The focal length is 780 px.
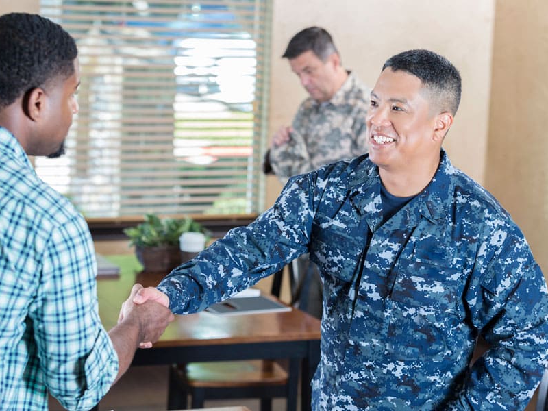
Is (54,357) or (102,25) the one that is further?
(102,25)

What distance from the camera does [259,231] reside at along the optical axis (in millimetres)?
1901

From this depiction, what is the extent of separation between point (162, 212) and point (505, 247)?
329cm

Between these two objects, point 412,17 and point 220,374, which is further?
point 412,17

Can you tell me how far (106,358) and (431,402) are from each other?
0.83m

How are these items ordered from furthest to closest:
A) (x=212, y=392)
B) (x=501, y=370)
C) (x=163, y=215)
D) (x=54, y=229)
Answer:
(x=163, y=215) > (x=212, y=392) > (x=501, y=370) > (x=54, y=229)

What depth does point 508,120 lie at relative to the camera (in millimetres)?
5256

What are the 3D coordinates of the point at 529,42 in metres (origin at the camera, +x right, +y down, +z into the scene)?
(1.65, -1.06, 5.06)

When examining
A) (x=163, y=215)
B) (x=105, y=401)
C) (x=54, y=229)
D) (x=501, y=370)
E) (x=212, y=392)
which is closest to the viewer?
(x=54, y=229)

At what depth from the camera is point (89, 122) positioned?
4555 millimetres

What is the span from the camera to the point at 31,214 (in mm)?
1108

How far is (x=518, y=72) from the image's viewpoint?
5.16 meters

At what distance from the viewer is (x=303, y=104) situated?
4.01 metres

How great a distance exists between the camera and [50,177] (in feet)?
14.8

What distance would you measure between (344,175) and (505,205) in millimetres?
3674

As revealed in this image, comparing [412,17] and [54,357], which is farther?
[412,17]

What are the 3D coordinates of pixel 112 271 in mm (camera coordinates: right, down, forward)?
(-682, 280, 3309)

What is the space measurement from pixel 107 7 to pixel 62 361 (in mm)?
3641

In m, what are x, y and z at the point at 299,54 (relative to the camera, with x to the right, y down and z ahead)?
(0.12, -0.71, 3.65)

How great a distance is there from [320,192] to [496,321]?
51cm

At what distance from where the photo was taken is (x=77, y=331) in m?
1.18

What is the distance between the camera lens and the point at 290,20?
4687mm

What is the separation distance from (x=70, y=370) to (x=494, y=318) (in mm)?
945
